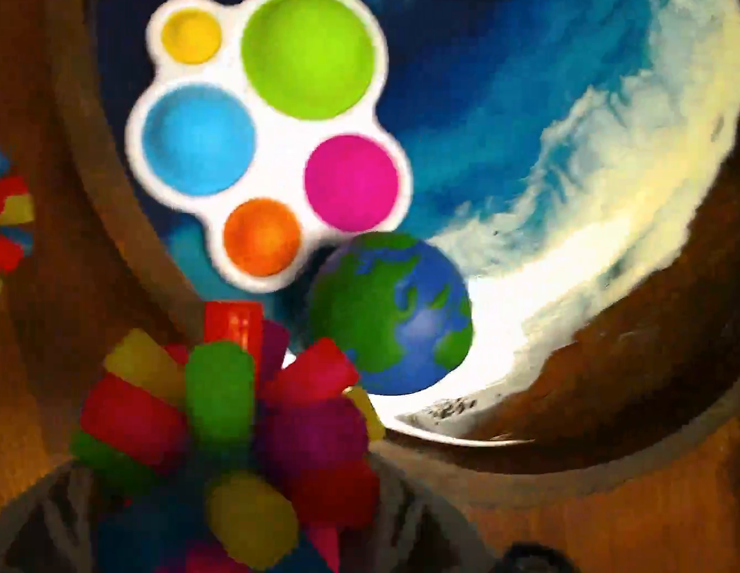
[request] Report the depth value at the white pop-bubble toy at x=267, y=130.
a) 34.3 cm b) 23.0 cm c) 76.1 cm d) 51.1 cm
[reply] b) 23.0 cm
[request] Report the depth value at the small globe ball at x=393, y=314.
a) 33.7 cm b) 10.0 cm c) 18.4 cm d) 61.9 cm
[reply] c) 18.4 cm
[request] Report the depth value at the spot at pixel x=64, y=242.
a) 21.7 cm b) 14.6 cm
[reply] a) 21.7 cm
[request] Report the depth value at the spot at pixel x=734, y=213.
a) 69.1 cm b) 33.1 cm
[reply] b) 33.1 cm
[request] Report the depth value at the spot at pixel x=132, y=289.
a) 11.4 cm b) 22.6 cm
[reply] b) 22.6 cm
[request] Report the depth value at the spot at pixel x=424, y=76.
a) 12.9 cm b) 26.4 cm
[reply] b) 26.4 cm
